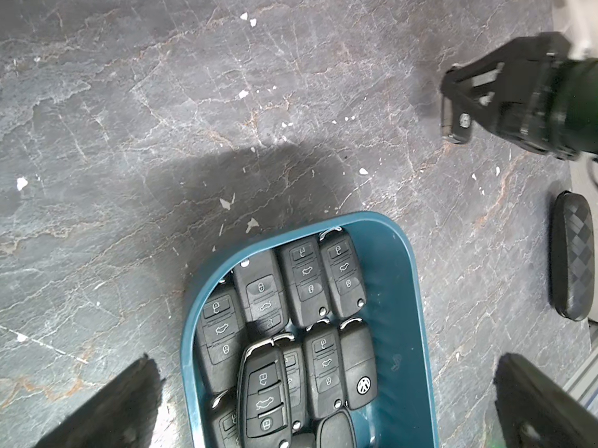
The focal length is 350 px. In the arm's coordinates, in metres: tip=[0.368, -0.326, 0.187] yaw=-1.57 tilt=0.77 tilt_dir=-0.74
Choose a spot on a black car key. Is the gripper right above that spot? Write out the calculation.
Black car key: pixel (264, 405)
Where the gripper would land: (192, 280)
Offset right in the picture ≈ 0.039 m
Offset up in the picture ≈ -0.072 m
Picture right, in the arm's axes = (cos(yaw), sin(yaw)) = (cos(-1.57), sin(-1.57)) = (0.001, -1.000)
Picture up, in the arm's axes = (-sin(yaw), cos(yaw)) = (1.000, 0.001)
Move = offset right × picture right + offset up × picture up = 0.039 × (0.001, -1.000) + (-0.072) × (1.000, 0.001) = (-0.072, -0.039) m
Goal = tip + move = (0.368, -0.326) + (-0.072, -0.039) = (0.296, -0.365) m
Distance to move = √((-0.072)² + (-0.039)²) = 0.082 m
Lined up (within 0.02 m)? 0.082 ≥ 0.02, so no
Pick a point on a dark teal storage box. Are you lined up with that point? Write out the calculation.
Dark teal storage box: pixel (396, 422)
Where the gripper would land: (192, 280)
Offset right in the picture ≈ 0.162 m
Offset up in the picture ≈ -0.123 m
Picture right, in the arm's axes = (cos(yaw), sin(yaw)) = (cos(-1.57), sin(-1.57)) = (0.001, -1.000)
Picture up, in the arm's axes = (-sin(yaw), cos(yaw)) = (1.000, 0.001)
Move = offset right × picture right + offset up × picture up = 0.162 × (0.001, -1.000) + (-0.123) × (1.000, 0.001) = (-0.123, -0.162) m
Goal = tip + move = (0.368, -0.326) + (-0.123, -0.162) = (0.245, -0.488) m
Distance to move = √((-0.123)² + (-0.162)²) = 0.203 m
Lined up (within 0.02 m)? 0.203 ≥ 0.02, so no
